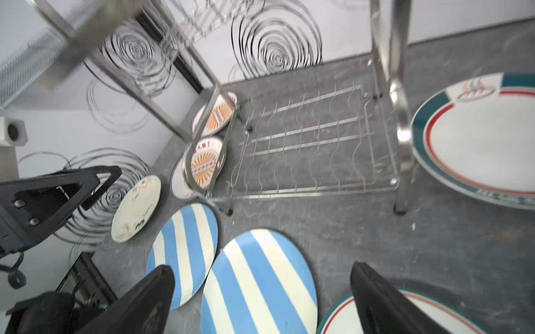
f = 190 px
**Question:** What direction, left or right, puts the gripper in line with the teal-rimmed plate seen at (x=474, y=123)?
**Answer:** Right, I think.

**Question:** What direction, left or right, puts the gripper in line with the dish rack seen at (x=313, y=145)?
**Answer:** Right, I think.

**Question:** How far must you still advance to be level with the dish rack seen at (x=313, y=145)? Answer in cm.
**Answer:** That'd be 31.3 cm.

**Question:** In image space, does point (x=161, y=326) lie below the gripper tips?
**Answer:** Yep.

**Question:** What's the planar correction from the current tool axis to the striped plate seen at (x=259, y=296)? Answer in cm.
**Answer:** The gripper should go 0.1 cm left and 22.3 cm down.

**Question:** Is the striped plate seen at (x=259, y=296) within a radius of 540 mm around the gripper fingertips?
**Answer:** Yep

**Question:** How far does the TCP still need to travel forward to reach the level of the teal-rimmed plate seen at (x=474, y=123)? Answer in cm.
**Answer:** 20.5 cm in the pointing direction.

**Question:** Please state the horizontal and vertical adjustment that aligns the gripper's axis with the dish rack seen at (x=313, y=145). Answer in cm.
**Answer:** Aligning the claw with the dish rack seen at (x=313, y=145) in the gripper's frame takes 11.5 cm right and 5.6 cm down.

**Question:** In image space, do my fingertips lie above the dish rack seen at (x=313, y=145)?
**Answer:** Nope.

